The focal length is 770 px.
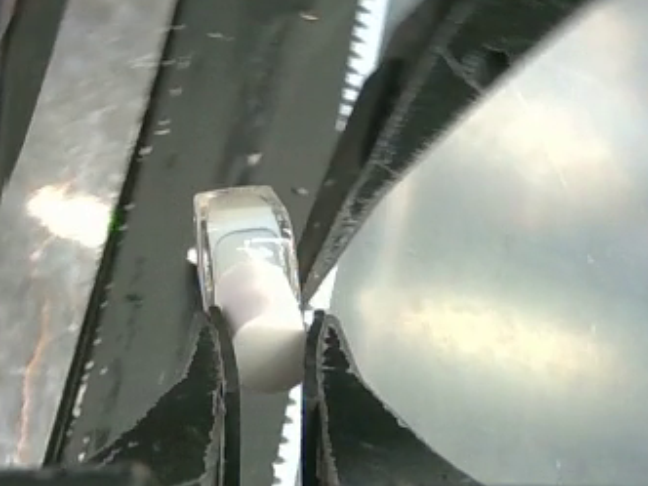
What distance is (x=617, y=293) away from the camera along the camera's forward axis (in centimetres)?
57.3

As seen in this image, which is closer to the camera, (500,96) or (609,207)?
(500,96)

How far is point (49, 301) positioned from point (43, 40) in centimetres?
22.6

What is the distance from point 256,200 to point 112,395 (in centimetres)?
24.4

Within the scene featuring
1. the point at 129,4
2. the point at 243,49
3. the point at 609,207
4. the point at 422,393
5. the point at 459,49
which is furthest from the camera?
the point at 609,207

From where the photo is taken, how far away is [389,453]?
0.266ft

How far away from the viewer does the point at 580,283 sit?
1.823 ft

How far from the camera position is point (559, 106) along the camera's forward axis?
1.874 ft

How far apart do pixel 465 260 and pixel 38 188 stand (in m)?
0.273

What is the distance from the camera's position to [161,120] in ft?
1.359

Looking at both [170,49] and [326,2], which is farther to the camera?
[326,2]

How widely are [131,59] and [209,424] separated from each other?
35.5 centimetres

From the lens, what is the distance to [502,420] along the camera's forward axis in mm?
504

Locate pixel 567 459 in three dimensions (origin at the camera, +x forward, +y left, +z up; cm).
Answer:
(52.7, -16.4, -14.7)

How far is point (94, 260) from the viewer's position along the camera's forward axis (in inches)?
15.24

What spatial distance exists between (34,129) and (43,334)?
103 mm

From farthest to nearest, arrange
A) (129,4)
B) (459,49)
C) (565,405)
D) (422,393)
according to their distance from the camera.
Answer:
1. (565,405)
2. (422,393)
3. (129,4)
4. (459,49)

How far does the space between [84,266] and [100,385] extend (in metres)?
0.061

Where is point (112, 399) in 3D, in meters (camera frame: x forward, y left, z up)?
(0.381, 0.107, -0.079)

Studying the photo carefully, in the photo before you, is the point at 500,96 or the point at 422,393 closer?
the point at 422,393

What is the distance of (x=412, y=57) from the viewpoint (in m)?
0.152

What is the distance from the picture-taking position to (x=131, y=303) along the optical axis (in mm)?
393

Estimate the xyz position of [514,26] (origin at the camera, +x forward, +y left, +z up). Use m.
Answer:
(0.137, -0.034, 0.039)
